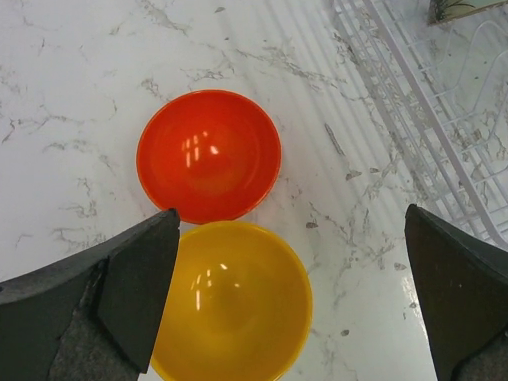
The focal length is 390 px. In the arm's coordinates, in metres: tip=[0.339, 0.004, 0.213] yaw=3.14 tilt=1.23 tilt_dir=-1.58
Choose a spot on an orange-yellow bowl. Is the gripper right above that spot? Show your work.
Orange-yellow bowl: at (237, 312)
Where the gripper would land: (291, 261)
Gap right in the image ≈ -0.040 m
Gap up in the image ≈ -0.034 m
Image right, in the arm's axes = (cos(yaw), sin(yaw)) = (cos(3.14), sin(3.14)) = (-1.000, 0.002)
Image up, in the arm's axes = (-sin(yaw), cos(yaw)) = (-0.002, -1.000)
Move = gap right · image right + gap up · image up = -0.040 · (-1.000, 0.002) + (-0.034) · (-0.002, -1.000) = (0.040, 0.034) m
Goal = tip + move = (0.339, 0.004) + (0.040, 0.034) = (0.379, 0.038) m
Length of the move = √(0.040² + 0.034²) = 0.052 m
Lined up (within 0.02 m)? 0.052 ≥ 0.02, so no
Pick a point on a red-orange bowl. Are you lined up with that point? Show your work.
Red-orange bowl: at (208, 152)
Where the gripper would land: (291, 261)
Gap right in the image ≈ -0.071 m
Gap up in the image ≈ 0.096 m
Image right, in the arm's axes = (cos(yaw), sin(yaw)) = (cos(3.14), sin(3.14)) = (-1.000, 0.002)
Image up, in the arm's axes = (-sin(yaw), cos(yaw)) = (-0.002, -1.000)
Move = gap right · image right + gap up · image up = -0.071 · (-1.000, 0.002) + 0.096 · (-0.002, -1.000) = (0.071, -0.096) m
Goal = tip + move = (0.339, 0.004) + (0.071, -0.096) = (0.410, -0.092) m
Length of the move = √(0.071² + (-0.096)²) = 0.119 m
Lined up (within 0.02 m)? 0.119 ≥ 0.02, so no
